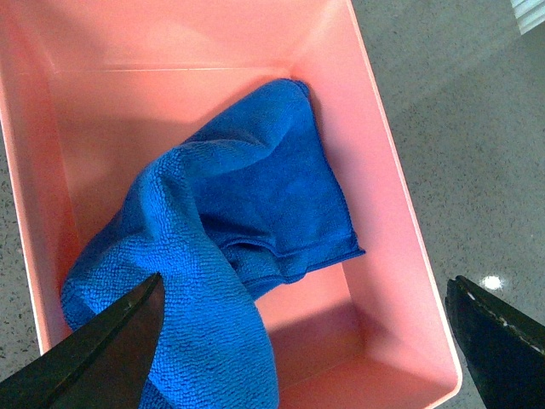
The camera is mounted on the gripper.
The salmon-pink rectangular plastic bin located at (400, 256) is located 17 cm from the end effector's fingertips.
